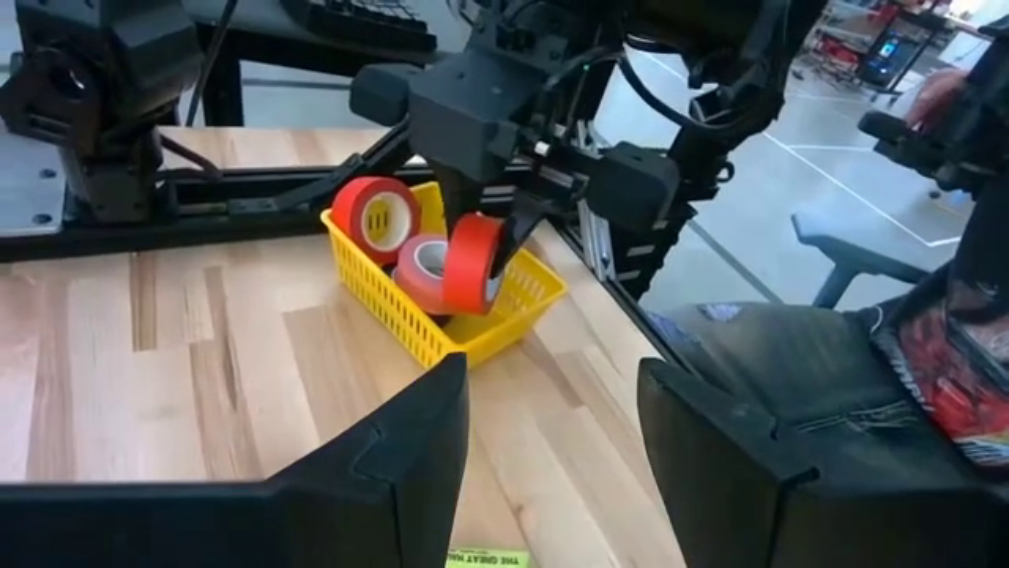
How wide must the gripper open to fit around the red tape roll at 376,207? [cm] Format: JSON -> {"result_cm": 5}
Please give distance of the yellow basket at 527,276 from the red tape roll at 376,207. [cm] Format: JSON -> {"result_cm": 12}
What's the camera's distance to the yellow basket at 527,276? [cm] Format: JSON -> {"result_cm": 37}
